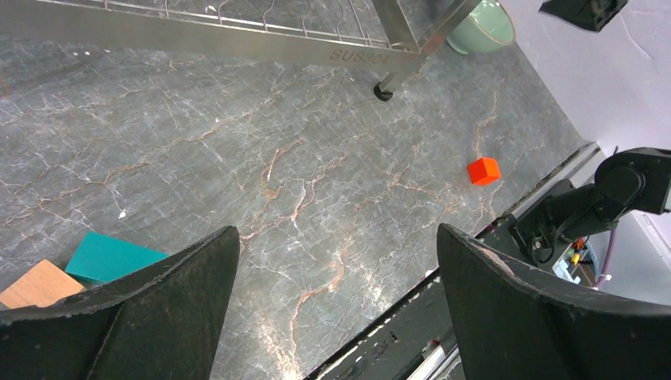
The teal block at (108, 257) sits 140 mm from the gripper's fingertips.
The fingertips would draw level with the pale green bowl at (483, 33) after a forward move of 389 mm.
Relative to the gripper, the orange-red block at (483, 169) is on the right.
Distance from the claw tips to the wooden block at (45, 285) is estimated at 158 mm.
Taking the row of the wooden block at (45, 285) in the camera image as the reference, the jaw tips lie above it.
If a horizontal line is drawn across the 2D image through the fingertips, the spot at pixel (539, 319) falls below it.
